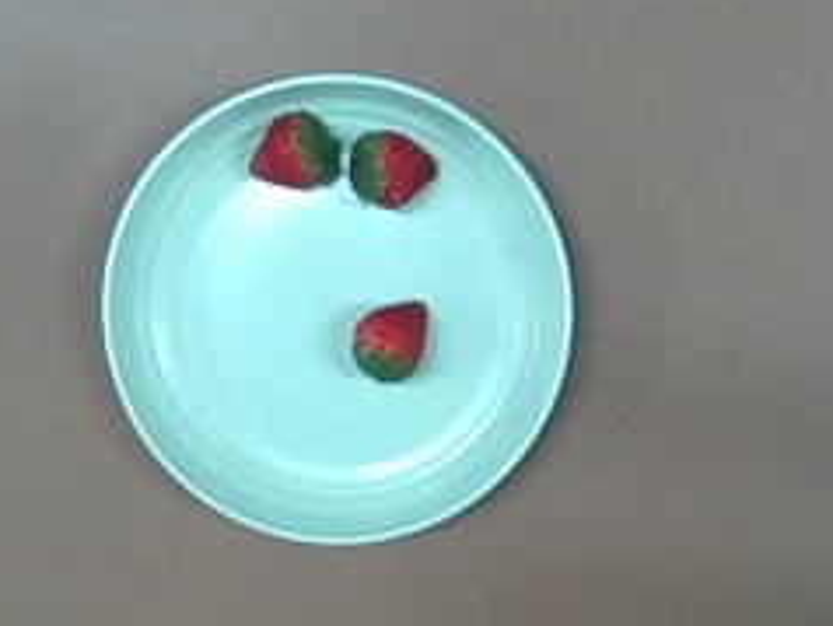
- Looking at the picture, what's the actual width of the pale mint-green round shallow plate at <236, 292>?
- Approximately 0.198 meters
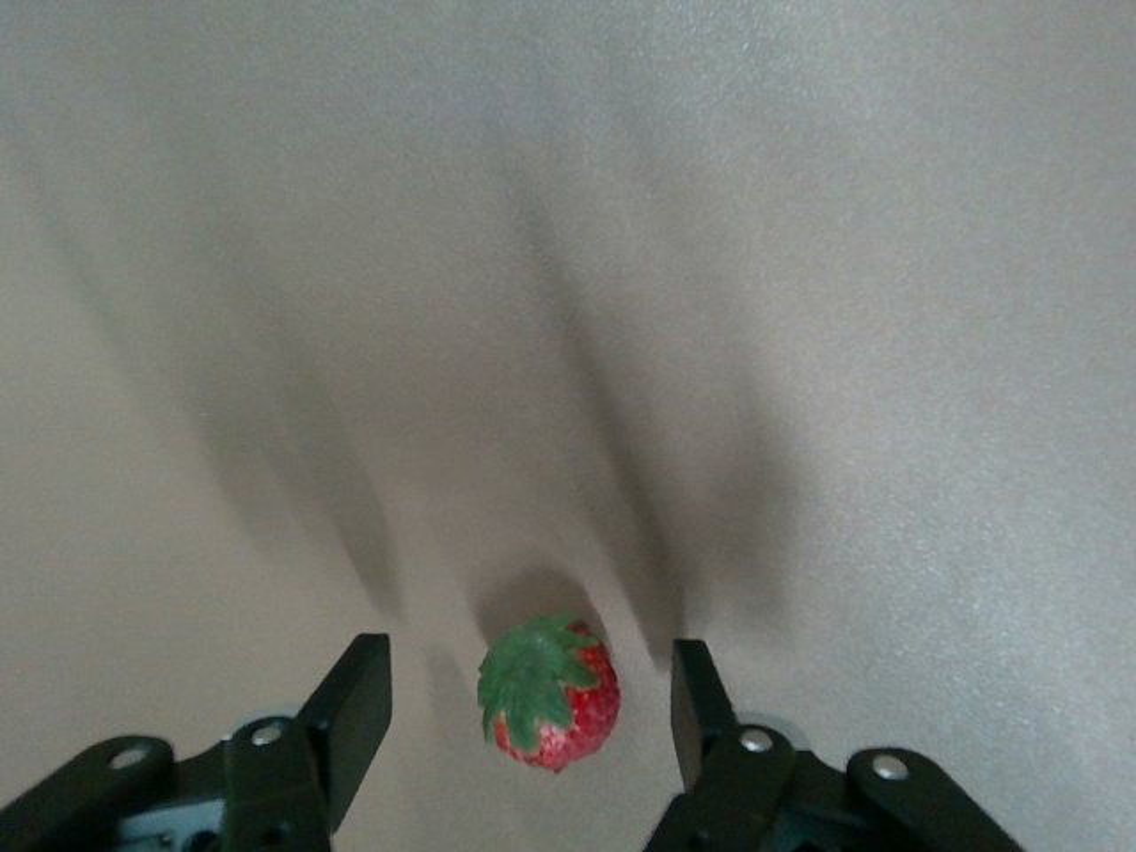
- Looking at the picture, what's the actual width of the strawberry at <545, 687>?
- Approximately 0.030 meters
